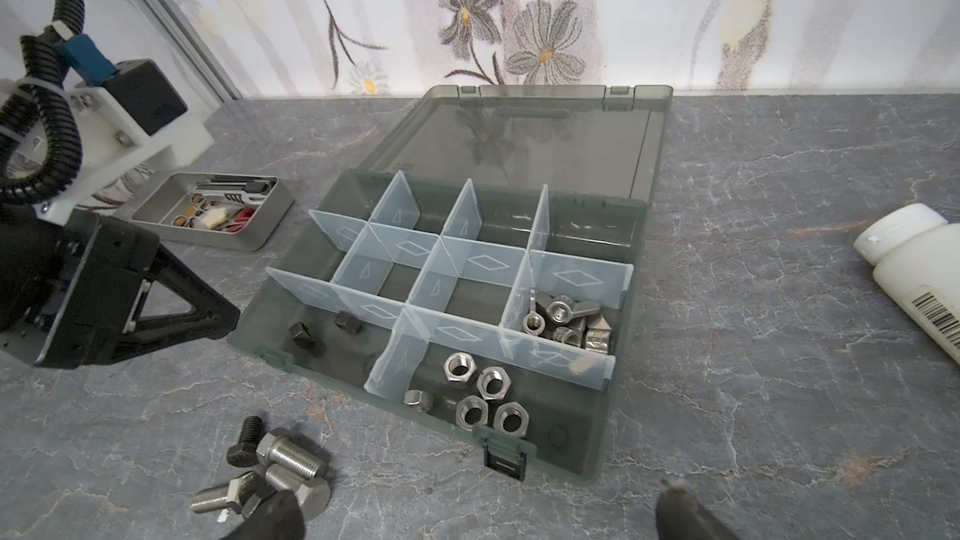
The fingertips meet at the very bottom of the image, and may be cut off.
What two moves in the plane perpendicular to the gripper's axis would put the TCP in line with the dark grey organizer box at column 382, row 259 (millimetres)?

89 mm left, 25 mm down

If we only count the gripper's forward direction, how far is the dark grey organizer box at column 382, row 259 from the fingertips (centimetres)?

Approx. 26.2 cm

